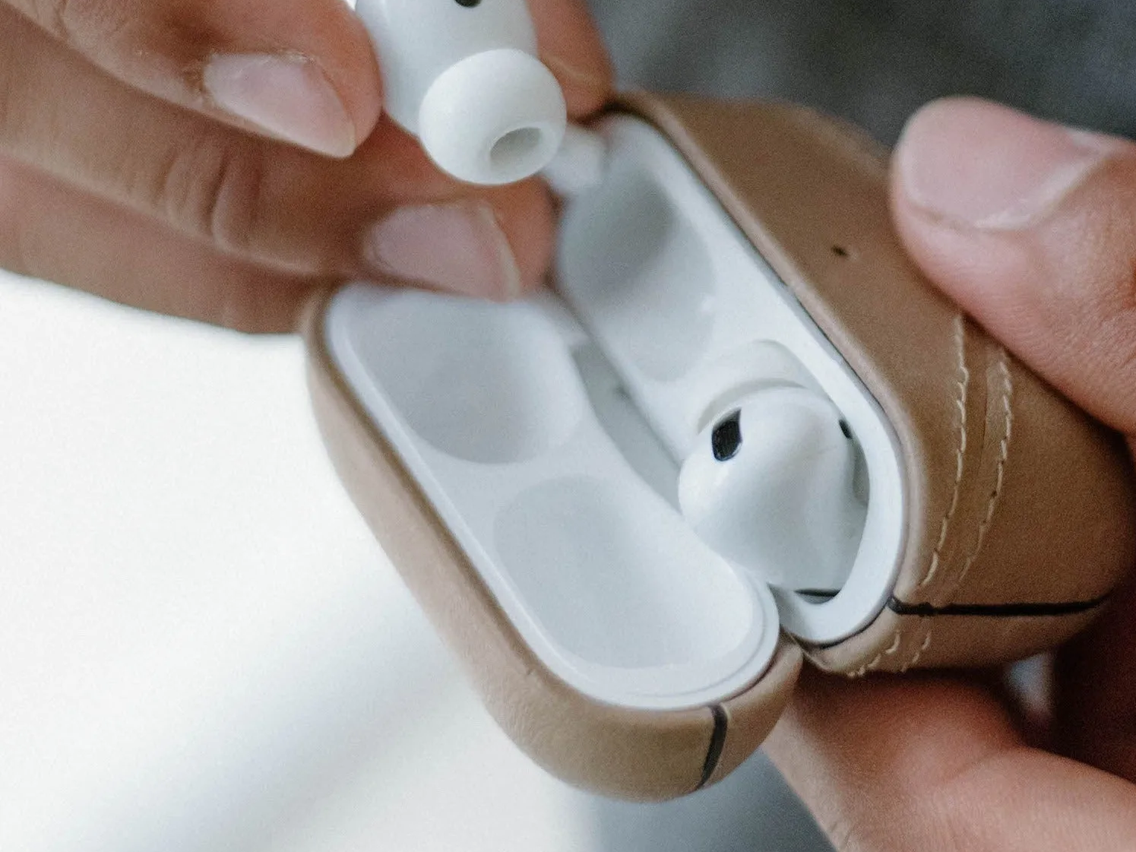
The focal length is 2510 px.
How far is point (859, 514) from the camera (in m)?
0.218
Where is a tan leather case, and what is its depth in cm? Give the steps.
Position in the image: (937, 400)
Endpoints: (432, 620), (1036, 378)
Apparent size = sqrt((1036 - 432)^2 + (620 - 378)^2) = 651 px
Actual size ≈ 5.6 cm
Distance from the camera = focal length * actual size / apparent size = 2510 * 5.6 / 651 = 21.6 cm
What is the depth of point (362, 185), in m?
0.239
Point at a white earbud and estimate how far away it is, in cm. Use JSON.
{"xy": [460, 57], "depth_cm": 22.3}
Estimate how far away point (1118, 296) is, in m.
0.218
